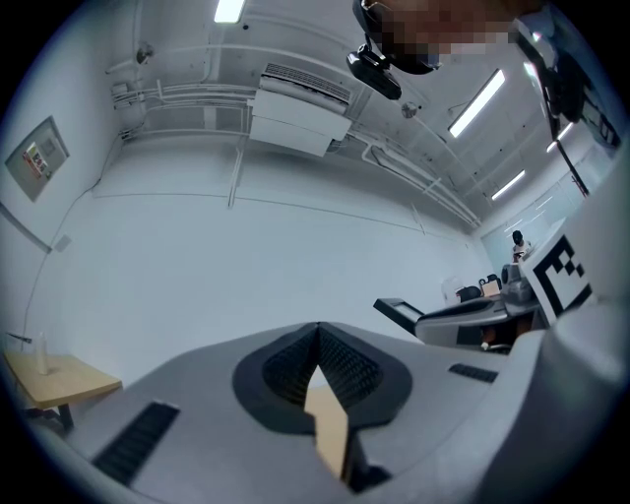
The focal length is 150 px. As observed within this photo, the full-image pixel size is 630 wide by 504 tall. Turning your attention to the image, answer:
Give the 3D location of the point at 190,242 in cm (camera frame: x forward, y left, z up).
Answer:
(69.8, 71.1, 5.6)

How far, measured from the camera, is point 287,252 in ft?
2.96

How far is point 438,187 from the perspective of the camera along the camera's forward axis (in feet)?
5.89

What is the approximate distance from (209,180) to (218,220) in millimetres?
400

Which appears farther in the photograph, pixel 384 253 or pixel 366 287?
pixel 384 253

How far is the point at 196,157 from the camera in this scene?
95.4cm

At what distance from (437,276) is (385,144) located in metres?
1.63

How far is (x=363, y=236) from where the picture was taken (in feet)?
4.03

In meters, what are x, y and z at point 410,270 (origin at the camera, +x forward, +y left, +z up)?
(1.276, -0.910, -0.170)

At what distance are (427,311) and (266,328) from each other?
4.451 ft

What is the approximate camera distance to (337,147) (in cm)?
142.8

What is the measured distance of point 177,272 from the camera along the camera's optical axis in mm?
610

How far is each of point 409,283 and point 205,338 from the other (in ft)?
4.90

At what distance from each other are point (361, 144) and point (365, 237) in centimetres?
139.9

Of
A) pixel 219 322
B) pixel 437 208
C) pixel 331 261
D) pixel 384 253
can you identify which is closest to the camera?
pixel 219 322

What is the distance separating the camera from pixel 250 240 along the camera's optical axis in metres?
0.85

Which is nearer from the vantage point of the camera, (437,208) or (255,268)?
(255,268)

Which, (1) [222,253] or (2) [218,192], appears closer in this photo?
(1) [222,253]

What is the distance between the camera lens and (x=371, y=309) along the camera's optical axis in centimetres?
92.7

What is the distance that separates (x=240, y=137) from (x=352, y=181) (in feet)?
4.27

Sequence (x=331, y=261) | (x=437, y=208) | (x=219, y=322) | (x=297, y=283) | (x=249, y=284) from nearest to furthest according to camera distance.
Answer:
(x=219, y=322), (x=249, y=284), (x=297, y=283), (x=331, y=261), (x=437, y=208)

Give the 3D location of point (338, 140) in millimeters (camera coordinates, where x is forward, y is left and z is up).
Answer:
(1216, -214, 1075)

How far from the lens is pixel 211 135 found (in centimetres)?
107.4
